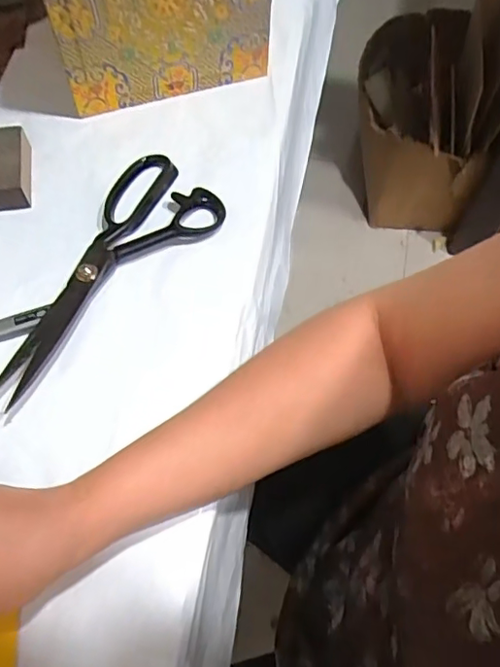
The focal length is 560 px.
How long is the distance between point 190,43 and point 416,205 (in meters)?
0.91

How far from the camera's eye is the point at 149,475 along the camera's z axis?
12.08 inches

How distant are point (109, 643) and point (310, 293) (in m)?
1.02

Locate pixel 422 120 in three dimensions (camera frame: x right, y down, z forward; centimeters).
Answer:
(40.5, -49.7, 134.9)

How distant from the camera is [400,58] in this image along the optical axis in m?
1.30

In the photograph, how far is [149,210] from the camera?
18.43 inches

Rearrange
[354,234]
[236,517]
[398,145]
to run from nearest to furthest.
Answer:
[236,517] < [398,145] < [354,234]

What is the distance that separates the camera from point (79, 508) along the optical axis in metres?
0.29

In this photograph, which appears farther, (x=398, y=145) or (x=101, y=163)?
(x=398, y=145)

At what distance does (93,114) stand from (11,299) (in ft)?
0.65

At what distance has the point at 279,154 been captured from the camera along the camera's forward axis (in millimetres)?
516

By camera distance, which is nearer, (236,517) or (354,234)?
(236,517)

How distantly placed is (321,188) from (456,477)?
123.4 cm

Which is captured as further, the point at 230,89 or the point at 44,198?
the point at 230,89

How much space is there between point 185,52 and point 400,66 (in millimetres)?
964

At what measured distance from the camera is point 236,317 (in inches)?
17.36

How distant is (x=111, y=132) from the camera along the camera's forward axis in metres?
0.51

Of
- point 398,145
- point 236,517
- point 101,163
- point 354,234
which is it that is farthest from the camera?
point 354,234

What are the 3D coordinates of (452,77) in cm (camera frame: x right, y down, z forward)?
(42.7, -53.7, 121.9)

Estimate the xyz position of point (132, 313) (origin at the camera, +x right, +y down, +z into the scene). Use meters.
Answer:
(-0.091, -0.015, 0.428)

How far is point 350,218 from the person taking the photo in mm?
1377

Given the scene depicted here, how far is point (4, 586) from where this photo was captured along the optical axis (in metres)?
0.27

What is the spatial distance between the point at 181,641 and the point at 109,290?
0.25 meters
